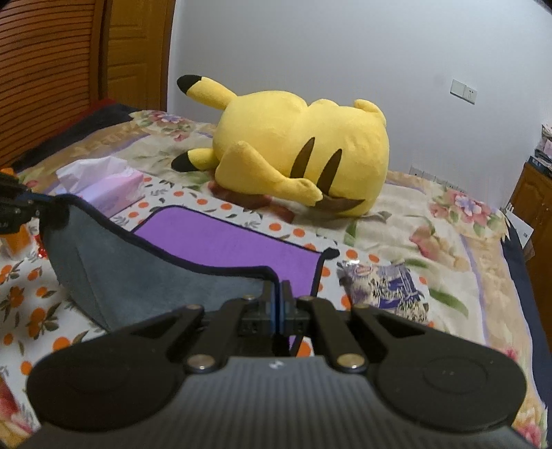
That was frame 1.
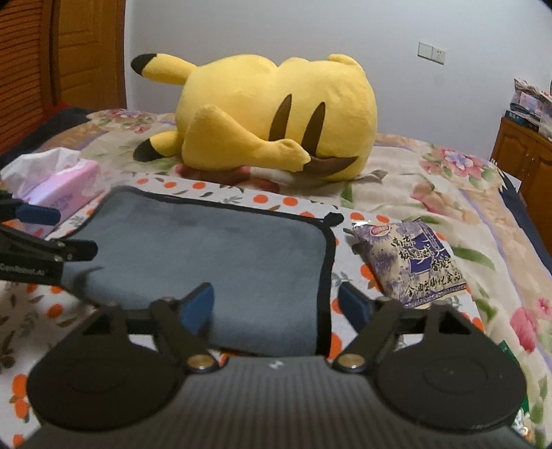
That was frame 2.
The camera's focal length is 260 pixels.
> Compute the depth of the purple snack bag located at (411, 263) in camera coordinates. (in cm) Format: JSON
{"result_cm": 23.4}
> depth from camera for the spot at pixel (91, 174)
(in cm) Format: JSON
{"result_cm": 30.9}
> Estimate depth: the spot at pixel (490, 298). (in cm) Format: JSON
{"result_cm": 24.2}
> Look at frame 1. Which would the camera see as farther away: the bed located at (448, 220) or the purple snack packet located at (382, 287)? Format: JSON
{"result": "bed"}
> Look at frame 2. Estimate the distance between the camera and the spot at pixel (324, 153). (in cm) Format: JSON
{"result_cm": 40.3}
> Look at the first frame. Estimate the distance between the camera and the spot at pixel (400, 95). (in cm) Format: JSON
{"result_cm": 119.6}
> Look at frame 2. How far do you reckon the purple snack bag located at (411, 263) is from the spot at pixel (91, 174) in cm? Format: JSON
{"result_cm": 44.3}
